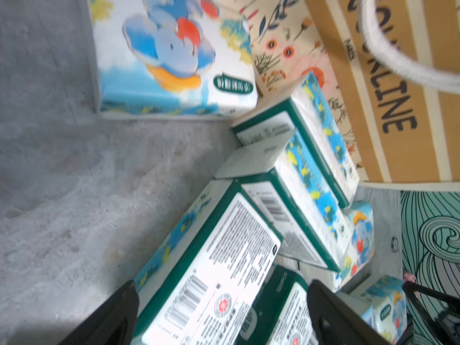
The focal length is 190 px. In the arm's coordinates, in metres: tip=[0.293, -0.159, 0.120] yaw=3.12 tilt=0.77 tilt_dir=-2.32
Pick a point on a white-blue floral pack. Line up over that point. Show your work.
White-blue floral pack: pixel (172, 66)
Where the gripper would land: (173, 249)
Offset right in the image ≈ -0.010 m
Offset up in the image ≈ 0.132 m
Image right, in the arm's axes = (cos(yaw), sin(yaw)) = (cos(3.12), sin(3.12)) = (-1.000, 0.022)
Image up, in the arm's axes = (-sin(yaw), cos(yaw)) = (-0.022, -1.000)
Move = offset right × image right + offset up × image up = -0.010 × (-1.000, 0.022) + 0.132 × (-0.022, -1.000) = (0.007, -0.132) m
Target = tip + move = (0.293, -0.159) + (0.007, -0.132) = (0.300, -0.291) m
Length of the move = √(0.007² + (-0.132)²) = 0.132 m
Lined up already (within 0.02 m)? 0.132 ≥ 0.02, so no
